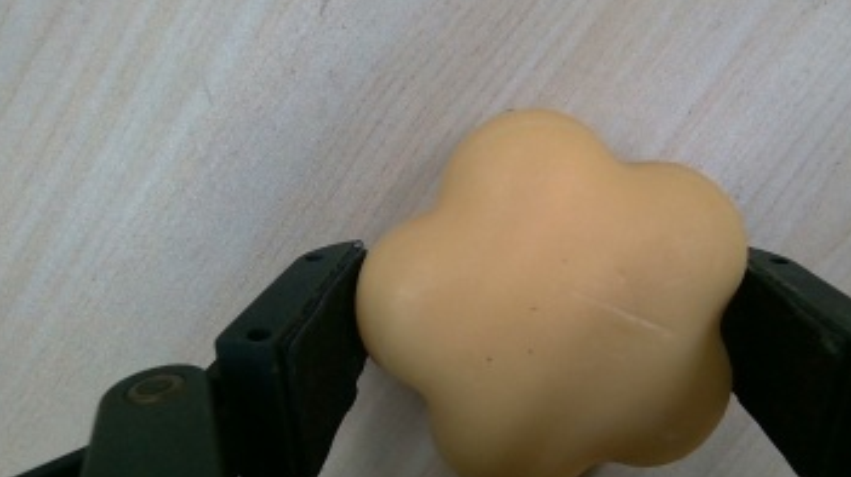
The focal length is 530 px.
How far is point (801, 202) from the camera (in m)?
0.114
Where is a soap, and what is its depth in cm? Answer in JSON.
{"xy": [544, 294], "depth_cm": 7.7}
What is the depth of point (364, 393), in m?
0.113
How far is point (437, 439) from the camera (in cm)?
8.3
